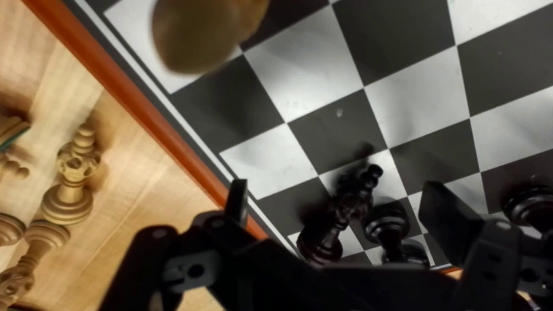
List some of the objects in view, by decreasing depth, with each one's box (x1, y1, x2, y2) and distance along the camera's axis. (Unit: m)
- light wooden chess piece: [0, 220, 70, 311]; 0.226 m
- light wooden chess piece: [41, 124, 100, 225]; 0.190 m
- black chess piece: [362, 202, 429, 267]; 0.181 m
- black chess piece: [296, 165, 383, 267]; 0.178 m
- black chess piece: [501, 185, 553, 234]; 0.170 m
- chessboard: [65, 0, 553, 269]; 0.140 m

